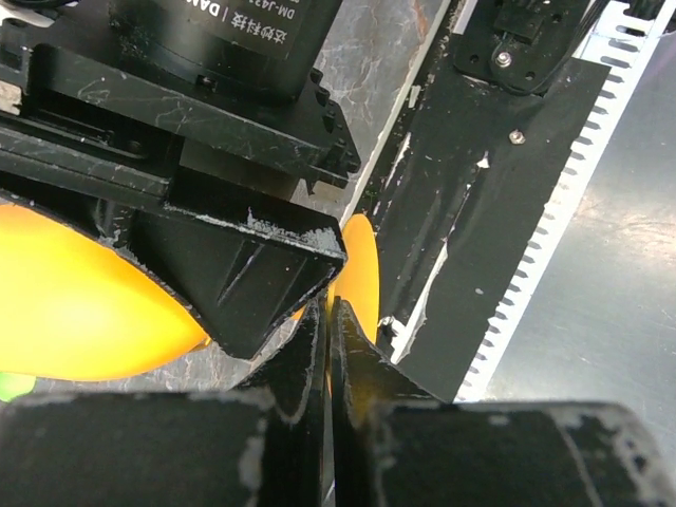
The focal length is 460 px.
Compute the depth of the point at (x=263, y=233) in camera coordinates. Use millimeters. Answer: 126 millimeters
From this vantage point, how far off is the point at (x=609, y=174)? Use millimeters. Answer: 302 millimeters
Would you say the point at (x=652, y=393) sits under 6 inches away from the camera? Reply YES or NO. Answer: NO
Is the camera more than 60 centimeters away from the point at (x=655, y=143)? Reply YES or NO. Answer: NO
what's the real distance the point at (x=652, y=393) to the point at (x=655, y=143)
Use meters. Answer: 0.162 meters
